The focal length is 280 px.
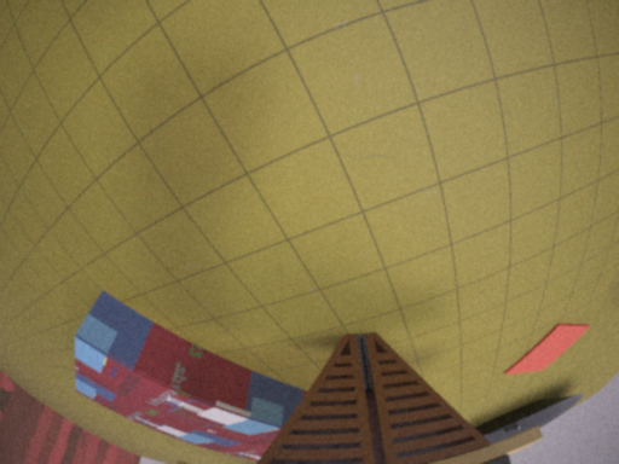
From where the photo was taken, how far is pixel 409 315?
0.10 m

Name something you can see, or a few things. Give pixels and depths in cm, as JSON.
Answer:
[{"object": "tile", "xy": [548, 348], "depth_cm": 13.0}, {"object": "book", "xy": [177, 383], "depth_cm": 10.1}, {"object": "plate", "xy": [524, 413], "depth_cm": 19.1}]

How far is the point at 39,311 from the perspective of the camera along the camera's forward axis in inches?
4.91

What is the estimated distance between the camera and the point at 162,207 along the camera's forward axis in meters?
0.08

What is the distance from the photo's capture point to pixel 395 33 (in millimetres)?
50

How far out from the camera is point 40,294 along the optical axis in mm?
112

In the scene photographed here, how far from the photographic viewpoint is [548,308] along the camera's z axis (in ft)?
0.35

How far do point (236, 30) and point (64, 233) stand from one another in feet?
0.33

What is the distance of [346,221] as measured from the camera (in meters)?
0.08

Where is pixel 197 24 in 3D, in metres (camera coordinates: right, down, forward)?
(-0.026, -0.048, 0.049)

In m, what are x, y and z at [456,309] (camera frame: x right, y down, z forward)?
(0.061, 0.032, 0.103)

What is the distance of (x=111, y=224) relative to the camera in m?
0.08
